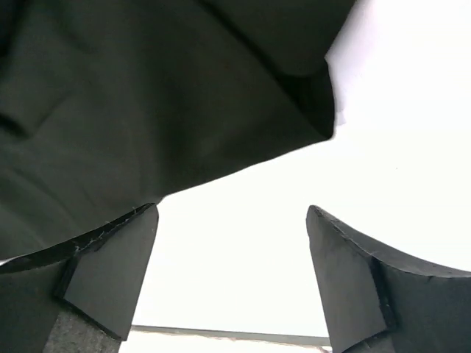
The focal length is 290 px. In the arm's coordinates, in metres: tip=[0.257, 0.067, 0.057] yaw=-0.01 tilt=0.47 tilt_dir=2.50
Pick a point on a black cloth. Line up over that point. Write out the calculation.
Black cloth: pixel (136, 102)
Where the gripper would land: (262, 165)
Offset right in the image ≈ -0.075 m
Offset up in the image ≈ 0.037 m
Image right, in the arm's axes = (cos(yaw), sin(yaw)) = (cos(-0.01), sin(-0.01)) = (1.000, -0.010)
Image up, in the arm's axes = (-sin(yaw), cos(yaw)) = (0.010, 1.000)
Move = offset right × image right + offset up × image up = -0.075 × (1.000, -0.010) + 0.037 × (0.010, 1.000) = (-0.075, 0.038) m
Target = tip + move = (0.257, 0.067) + (-0.075, 0.038) = (0.182, 0.105) m
Distance to move = √((-0.075)² + 0.038²) = 0.084 m
Lined up before the move (within 0.02 m)? 0.084 ≥ 0.02, so no
